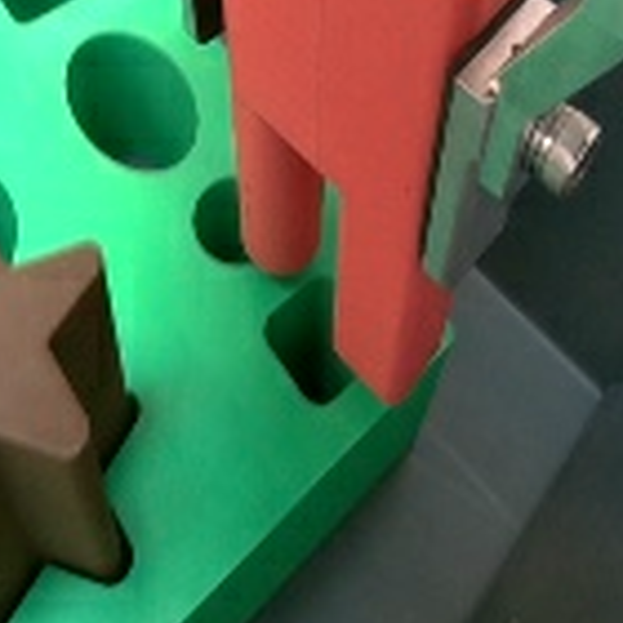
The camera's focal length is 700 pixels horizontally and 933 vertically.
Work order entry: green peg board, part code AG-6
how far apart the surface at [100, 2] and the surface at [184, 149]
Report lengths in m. 0.050 m
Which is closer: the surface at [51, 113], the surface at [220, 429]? The surface at [220, 429]
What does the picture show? A gripper holds a red piece with two prongs over a green board with shaped holes, and a brown star-shaped piece sits in the board nearby.
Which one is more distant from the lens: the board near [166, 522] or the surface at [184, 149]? The surface at [184, 149]
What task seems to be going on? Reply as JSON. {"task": "inserting a red two-pronged piece into matching holes in a green board"}
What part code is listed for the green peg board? The listed part code is AG-6.
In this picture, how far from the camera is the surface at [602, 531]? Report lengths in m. 0.208 m
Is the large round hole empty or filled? The large round hole is empty.
